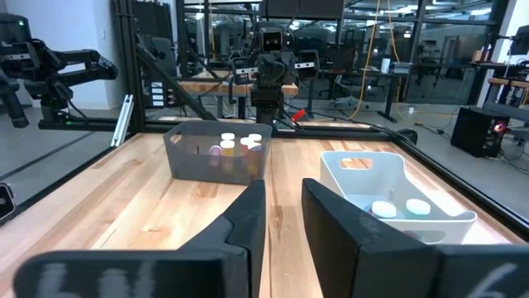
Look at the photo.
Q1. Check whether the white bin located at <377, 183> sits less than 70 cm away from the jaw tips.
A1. yes

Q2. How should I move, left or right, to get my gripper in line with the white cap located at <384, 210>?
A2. right

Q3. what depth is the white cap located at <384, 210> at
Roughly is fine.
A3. around 35 cm

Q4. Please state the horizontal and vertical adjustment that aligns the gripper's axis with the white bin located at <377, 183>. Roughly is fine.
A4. 18 cm to the right, 16 cm down

